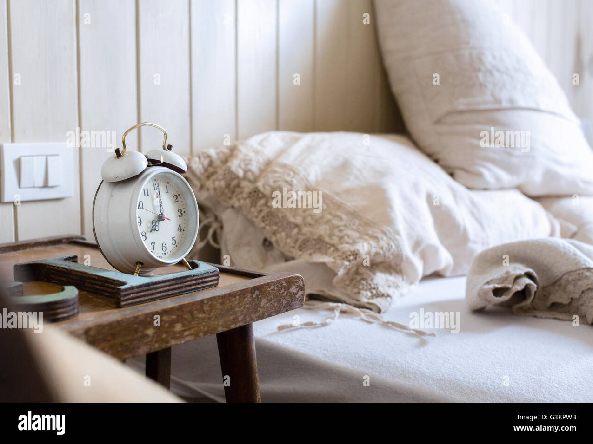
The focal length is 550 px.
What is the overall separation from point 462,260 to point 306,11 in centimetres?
72

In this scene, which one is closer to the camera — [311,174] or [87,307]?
[87,307]

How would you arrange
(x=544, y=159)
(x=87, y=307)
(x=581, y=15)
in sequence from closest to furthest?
(x=87, y=307) < (x=544, y=159) < (x=581, y=15)

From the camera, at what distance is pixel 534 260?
0.93m

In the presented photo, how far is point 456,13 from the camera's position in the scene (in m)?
1.43

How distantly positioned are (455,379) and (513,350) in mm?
129

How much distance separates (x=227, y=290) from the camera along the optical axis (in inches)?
23.8

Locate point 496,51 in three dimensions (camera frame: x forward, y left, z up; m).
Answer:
(1.42, -0.52, 0.44)

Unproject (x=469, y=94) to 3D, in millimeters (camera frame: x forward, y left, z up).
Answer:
(1377, -430, 317)

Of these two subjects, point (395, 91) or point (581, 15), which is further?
point (581, 15)

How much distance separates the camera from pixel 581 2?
98.1 inches

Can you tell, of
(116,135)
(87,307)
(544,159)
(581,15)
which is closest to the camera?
(87,307)

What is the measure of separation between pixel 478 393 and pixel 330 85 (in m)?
0.98

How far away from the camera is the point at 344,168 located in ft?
3.64

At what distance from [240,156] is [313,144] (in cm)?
17

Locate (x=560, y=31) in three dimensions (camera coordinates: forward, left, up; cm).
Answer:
(240, -115, 83)

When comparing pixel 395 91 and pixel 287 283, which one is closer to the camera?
pixel 287 283

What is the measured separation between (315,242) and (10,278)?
20.7 inches

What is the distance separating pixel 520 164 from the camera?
4.40ft

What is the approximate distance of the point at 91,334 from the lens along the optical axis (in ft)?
1.57

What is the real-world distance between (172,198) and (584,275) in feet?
2.13

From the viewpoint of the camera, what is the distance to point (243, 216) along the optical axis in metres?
1.10

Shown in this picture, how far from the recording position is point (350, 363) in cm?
79
